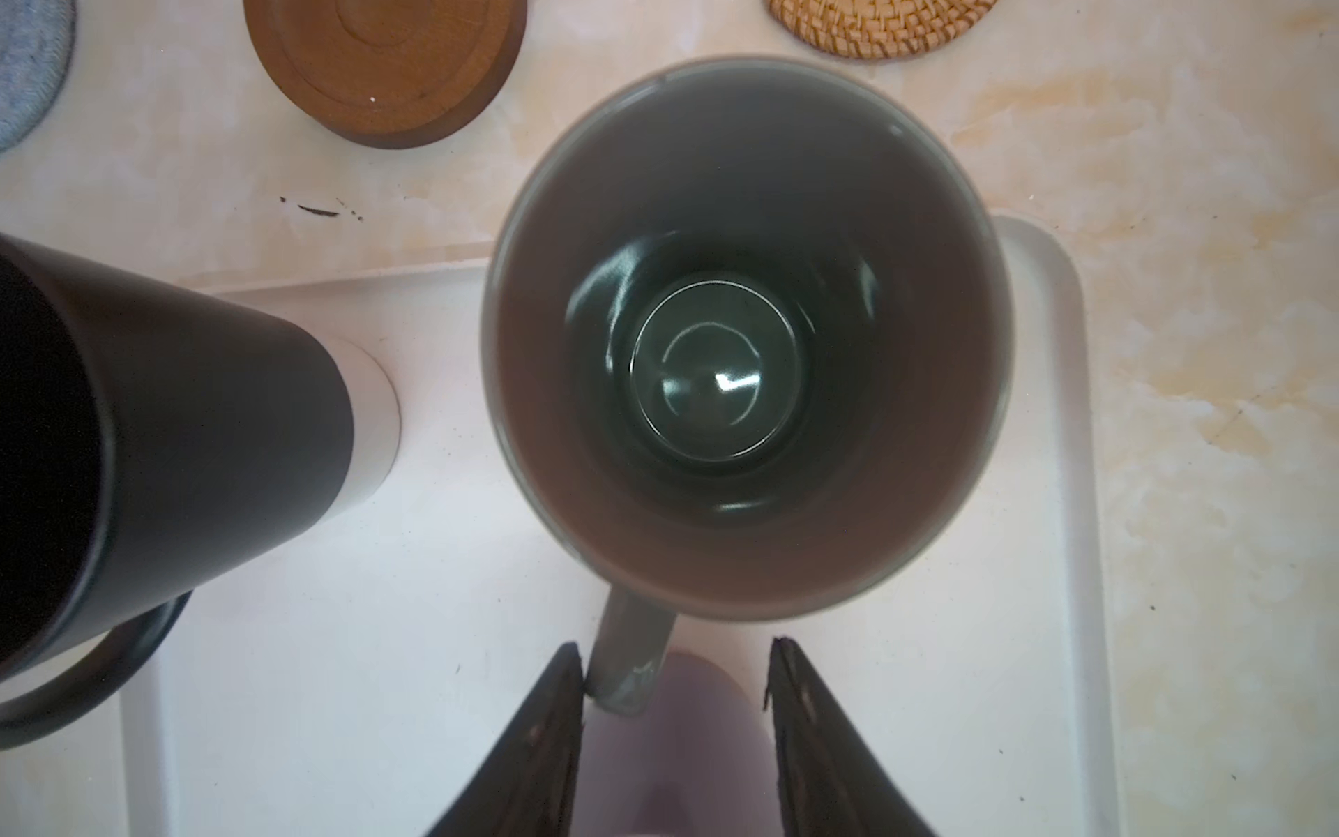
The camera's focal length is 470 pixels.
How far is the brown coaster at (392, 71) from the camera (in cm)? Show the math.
Physical span ≈ 9.3 cm
Edges: (269, 74), (508, 74)
Span in the image = 508 − 269 = 239 px
Distance = focal length × physical span ÷ span in the image = 470 × 9.3 ÷ 239 = 18.3 cm
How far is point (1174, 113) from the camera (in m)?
0.178
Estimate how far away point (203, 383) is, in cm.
10.7
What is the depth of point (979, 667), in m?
0.180
